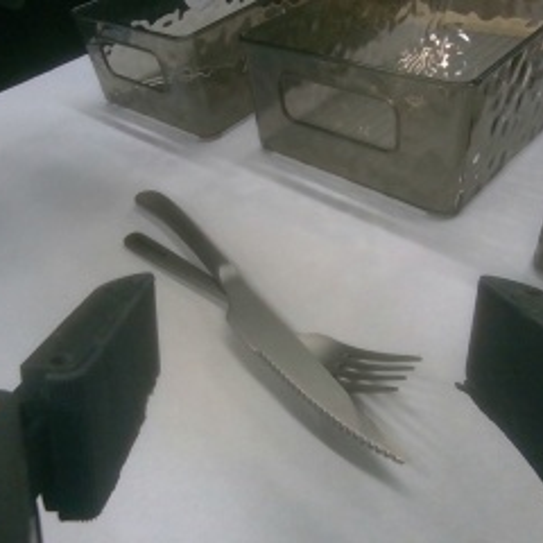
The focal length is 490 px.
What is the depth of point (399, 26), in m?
0.41
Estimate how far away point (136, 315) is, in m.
0.08
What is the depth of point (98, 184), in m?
0.34
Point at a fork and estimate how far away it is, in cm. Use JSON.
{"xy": [360, 367], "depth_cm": 20.8}
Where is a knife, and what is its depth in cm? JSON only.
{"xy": [254, 322], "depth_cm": 22.7}
